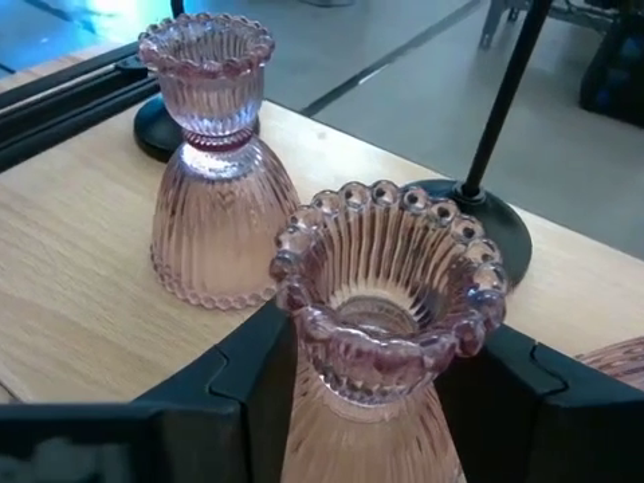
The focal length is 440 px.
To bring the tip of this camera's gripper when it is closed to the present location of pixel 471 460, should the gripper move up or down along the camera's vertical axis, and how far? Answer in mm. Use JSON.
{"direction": "down", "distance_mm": 23}

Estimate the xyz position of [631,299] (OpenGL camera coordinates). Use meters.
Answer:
(0.132, -0.025, -0.182)

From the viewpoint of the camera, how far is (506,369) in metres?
0.068

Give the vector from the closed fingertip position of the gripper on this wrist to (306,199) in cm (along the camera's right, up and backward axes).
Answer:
(-2.0, 3.9, -10.6)

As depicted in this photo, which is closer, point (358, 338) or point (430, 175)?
point (358, 338)

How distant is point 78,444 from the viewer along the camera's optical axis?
0.109 feet

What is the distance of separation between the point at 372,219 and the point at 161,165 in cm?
16.8

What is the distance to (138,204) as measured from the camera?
0.207 meters

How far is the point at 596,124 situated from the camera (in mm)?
2173

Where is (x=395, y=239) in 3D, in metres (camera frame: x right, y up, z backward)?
(0.016, 0.000, -0.093)

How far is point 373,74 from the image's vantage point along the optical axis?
2429 millimetres

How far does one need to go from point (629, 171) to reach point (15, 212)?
2322 mm

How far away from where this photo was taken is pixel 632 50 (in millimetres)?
1994

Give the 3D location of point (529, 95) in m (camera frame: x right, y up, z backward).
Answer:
(1.125, 0.790, -2.335)

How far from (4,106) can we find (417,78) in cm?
225.6

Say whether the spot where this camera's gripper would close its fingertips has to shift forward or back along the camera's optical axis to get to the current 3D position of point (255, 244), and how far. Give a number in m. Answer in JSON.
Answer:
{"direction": "forward", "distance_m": 0.056}

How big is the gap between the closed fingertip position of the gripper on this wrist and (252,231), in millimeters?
69

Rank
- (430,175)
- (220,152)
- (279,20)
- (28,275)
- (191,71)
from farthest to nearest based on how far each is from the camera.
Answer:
(279,20) > (430,175) > (28,275) > (220,152) > (191,71)

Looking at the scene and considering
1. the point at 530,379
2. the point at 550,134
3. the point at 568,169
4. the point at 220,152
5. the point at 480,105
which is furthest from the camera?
the point at 480,105

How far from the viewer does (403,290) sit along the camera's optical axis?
0.097 metres

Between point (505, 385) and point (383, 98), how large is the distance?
7.640 feet

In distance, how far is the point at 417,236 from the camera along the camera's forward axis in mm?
91

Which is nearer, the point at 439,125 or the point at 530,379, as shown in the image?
the point at 530,379

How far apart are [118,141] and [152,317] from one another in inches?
4.73

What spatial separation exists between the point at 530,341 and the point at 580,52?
3278mm

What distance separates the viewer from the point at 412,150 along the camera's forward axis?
6.384ft

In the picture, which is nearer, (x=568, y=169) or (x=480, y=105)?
(x=568, y=169)
